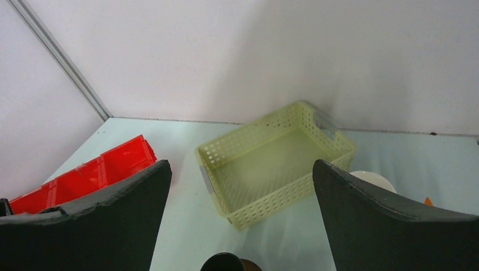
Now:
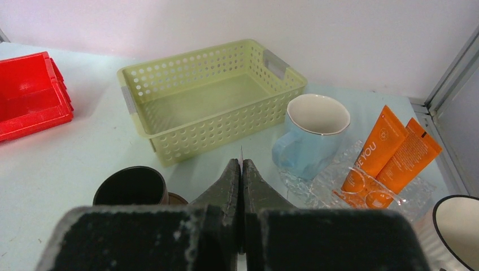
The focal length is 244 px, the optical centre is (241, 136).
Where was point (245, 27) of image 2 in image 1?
[294, 90]
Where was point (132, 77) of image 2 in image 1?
[205, 151]
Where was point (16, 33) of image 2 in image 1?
[117, 110]
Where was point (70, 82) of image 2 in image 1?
[158, 150]
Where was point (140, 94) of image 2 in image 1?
[212, 161]
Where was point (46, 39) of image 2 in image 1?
[136, 111]
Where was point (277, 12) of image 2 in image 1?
[322, 77]
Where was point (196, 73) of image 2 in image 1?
[255, 137]
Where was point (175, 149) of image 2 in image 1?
[246, 219]
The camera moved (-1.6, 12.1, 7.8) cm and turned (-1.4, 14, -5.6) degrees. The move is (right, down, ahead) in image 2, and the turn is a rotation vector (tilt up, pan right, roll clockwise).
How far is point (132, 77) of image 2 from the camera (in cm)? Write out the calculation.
In image 1: (205, 151)
Lens distortion: small
With the camera's turn undone = (205, 151) rotated by (1.4, -14, 5.6) degrees = (140, 139)
Parallax in y = 139 − 77 = 62 px
Pixels from centre = 139 − 136 = 3 px
Depth = (focal length × move down − pixels from centre × move ahead) / parallax = (244 × 12.1 − 3 × 7.8) / 62 = (2952.4 − 23.4) / 62 = 2929 / 62 = 47.2 cm
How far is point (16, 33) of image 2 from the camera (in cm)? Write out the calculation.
In image 1: (117, 110)
Lens distortion: small
With the camera's turn undone = (117, 110) rotated by (1.4, -14, 5.6) degrees = (33, 81)
Parallax in y = 81 − 33 = 48 px
Pixels from centre = 81 − 136 = -55 px
Depth = (focal length × move down − pixels from centre × move ahead) / parallax = (244 × 12.1 − (-55) × 7.8) / 48 = (2952.4 − (-429)) / 48 = 3381.4 / 48 = 70.4 cm
